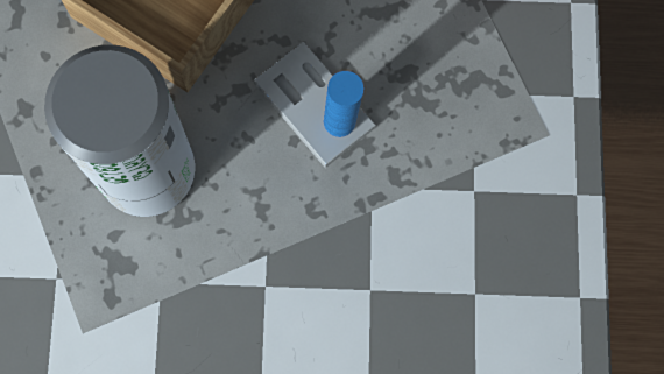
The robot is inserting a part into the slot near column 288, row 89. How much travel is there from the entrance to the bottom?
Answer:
5 mm
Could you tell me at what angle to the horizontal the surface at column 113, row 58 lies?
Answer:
0°
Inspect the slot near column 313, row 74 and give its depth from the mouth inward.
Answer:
3 mm
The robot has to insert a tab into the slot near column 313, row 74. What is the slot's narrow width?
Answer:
5 mm
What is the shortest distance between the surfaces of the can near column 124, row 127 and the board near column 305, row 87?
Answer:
50 mm
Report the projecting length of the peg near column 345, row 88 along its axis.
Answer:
61 mm
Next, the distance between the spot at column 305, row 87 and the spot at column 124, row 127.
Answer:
159 mm
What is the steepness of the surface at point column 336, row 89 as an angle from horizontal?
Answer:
0°
